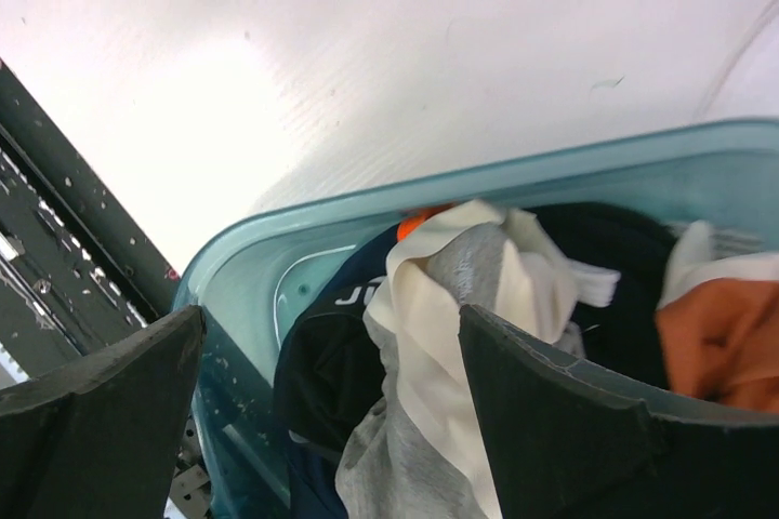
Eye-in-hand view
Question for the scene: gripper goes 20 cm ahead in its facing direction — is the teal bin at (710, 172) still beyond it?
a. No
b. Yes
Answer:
a.
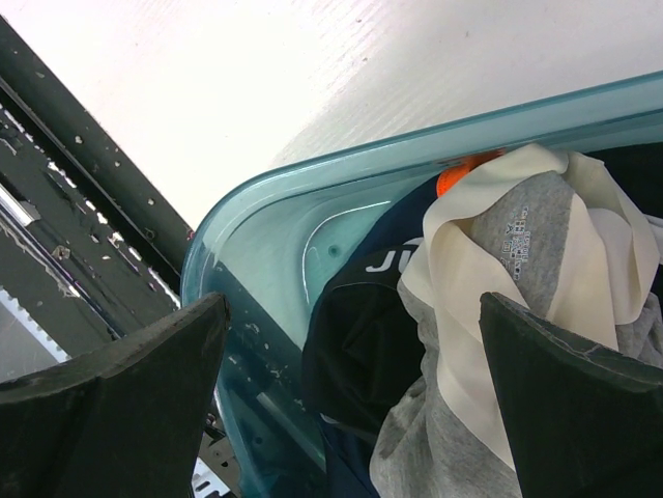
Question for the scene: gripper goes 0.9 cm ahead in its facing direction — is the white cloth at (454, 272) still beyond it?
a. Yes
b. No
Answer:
a.
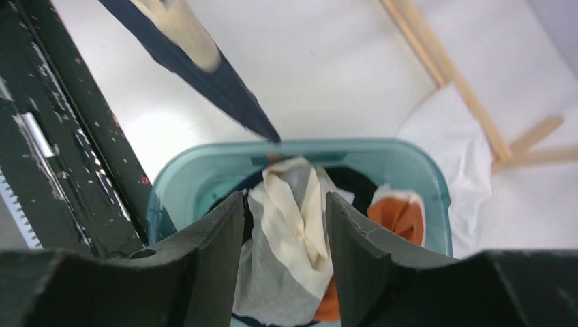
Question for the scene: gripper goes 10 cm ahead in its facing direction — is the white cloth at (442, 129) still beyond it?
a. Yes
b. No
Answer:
a.
